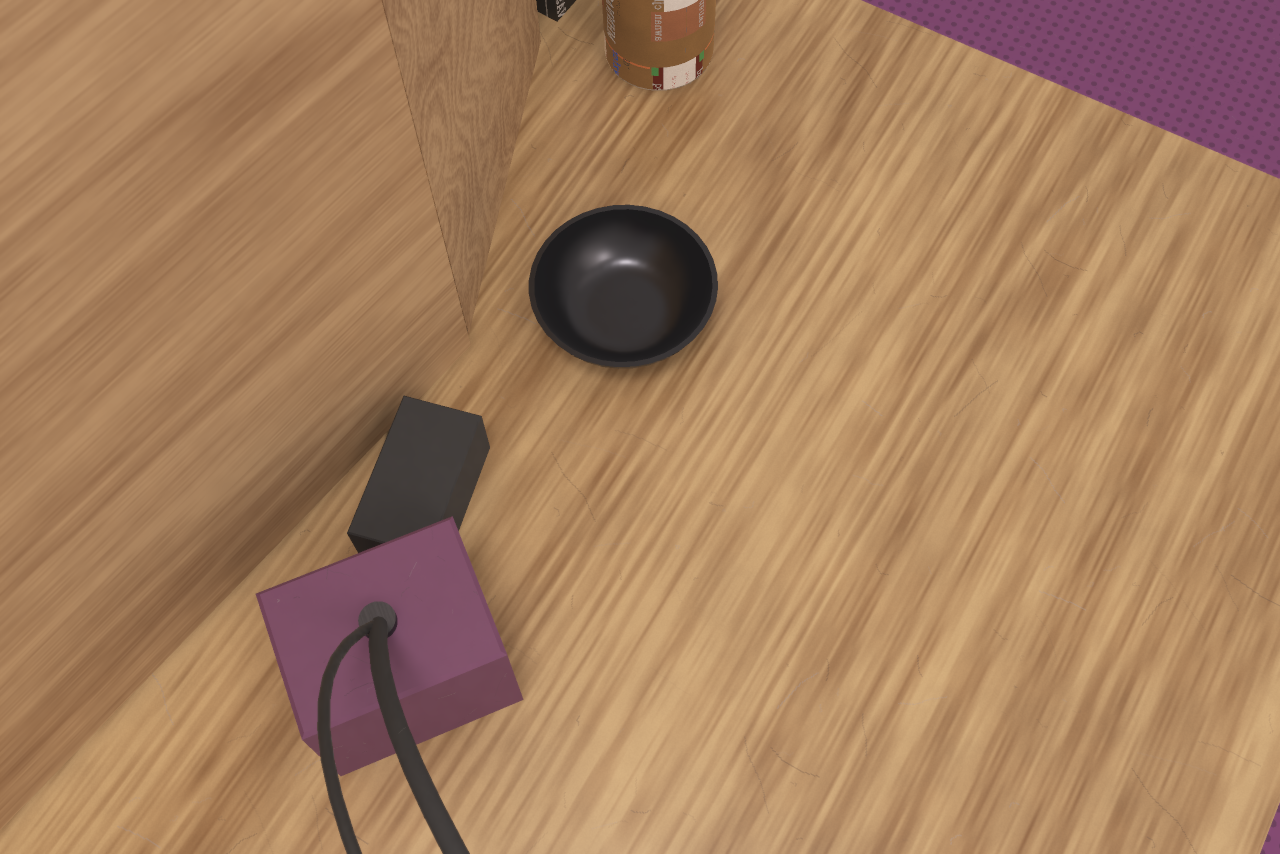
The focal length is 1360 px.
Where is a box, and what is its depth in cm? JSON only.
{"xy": [420, 473], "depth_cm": 66.7}
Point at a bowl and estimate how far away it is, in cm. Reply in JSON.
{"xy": [623, 286], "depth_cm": 75.3}
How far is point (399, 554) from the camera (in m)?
0.60
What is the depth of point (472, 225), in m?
0.72
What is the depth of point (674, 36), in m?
0.77
